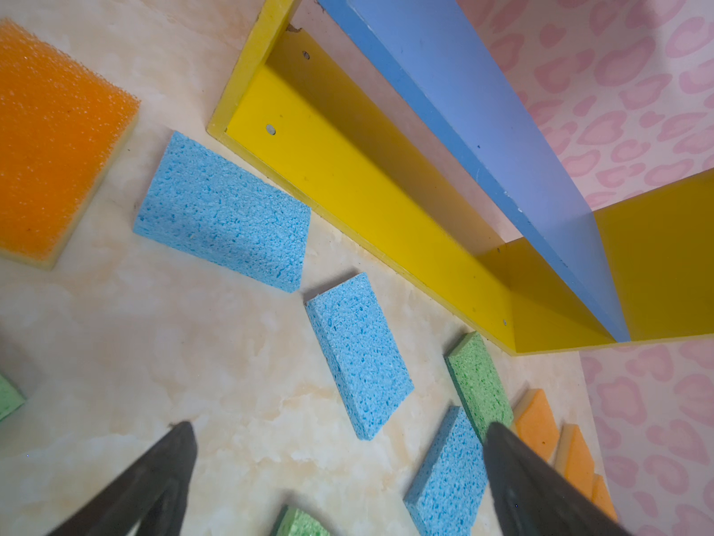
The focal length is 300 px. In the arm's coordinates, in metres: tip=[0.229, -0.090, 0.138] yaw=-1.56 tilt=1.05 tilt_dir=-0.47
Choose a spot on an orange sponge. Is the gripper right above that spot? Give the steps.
Orange sponge: at (25, 123)
Where the gripper would land: (201, 425)
Offset right in the image ≈ -0.119 m
Offset up in the image ≈ 0.140 m
Image right, in the arm's axes = (cos(yaw), sin(yaw)) = (cos(-1.56), sin(-1.56)) = (0.011, -1.000)
Image up, in the arm's axes = (-sin(yaw), cos(yaw)) = (1.000, 0.011)
Move = offset right · image right + offset up · image up = -0.119 · (0.011, -1.000) + 0.140 · (1.000, 0.011) = (0.139, 0.121) m
Goal = tip + move = (0.229, -0.090) + (0.139, 0.121) = (0.368, 0.031) m
Length of the move = √(0.139² + 0.121²) = 0.184 m
Lined up (within 0.02 m)? 0.184 ≥ 0.02, so no
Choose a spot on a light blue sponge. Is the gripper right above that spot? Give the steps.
Light blue sponge: at (447, 488)
Where the gripper would land: (201, 425)
Offset right in the image ≈ 0.231 m
Offset up in the image ≈ -0.059 m
Image right, in the arm's axes = (cos(yaw), sin(yaw)) = (cos(-1.56), sin(-1.56)) = (0.011, -1.000)
Image up, in the arm's axes = (-sin(yaw), cos(yaw)) = (1.000, 0.011)
Move = offset right · image right + offset up · image up = 0.231 · (0.011, -1.000) + (-0.059) · (1.000, 0.011) = (-0.056, -0.232) m
Goal = tip + move = (0.229, -0.090) + (-0.056, -0.232) = (0.173, -0.322) m
Length of the move = √((-0.056)² + (-0.232)²) = 0.239 m
Lined up (within 0.02 m)? 0.239 ≥ 0.02, so no
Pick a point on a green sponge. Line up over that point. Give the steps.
Green sponge: at (471, 367)
Where the gripper would land: (201, 425)
Offset right in the image ≈ 0.295 m
Offset up in the image ≈ 0.048 m
Image right, in the arm's axes = (cos(yaw), sin(yaw)) = (cos(-1.56), sin(-1.56)) = (0.011, -1.000)
Image up, in the arm's axes = (-sin(yaw), cos(yaw)) = (1.000, 0.011)
Move = offset right · image right + offset up · image up = 0.295 · (0.011, -1.000) + 0.048 · (1.000, 0.011) = (0.051, -0.294) m
Goal = tip + move = (0.229, -0.090) + (0.051, -0.294) = (0.280, -0.384) m
Length of the move = √(0.051² + (-0.294)²) = 0.298 m
Lined up already (within 0.02 m)? 0.298 ≥ 0.02, so no
